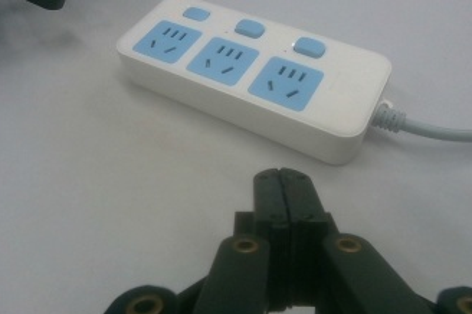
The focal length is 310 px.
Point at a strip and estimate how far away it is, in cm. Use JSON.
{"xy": [256, 71], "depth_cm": 18.5}
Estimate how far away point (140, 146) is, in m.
0.20
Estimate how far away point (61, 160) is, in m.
0.19
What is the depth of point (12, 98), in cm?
21.8
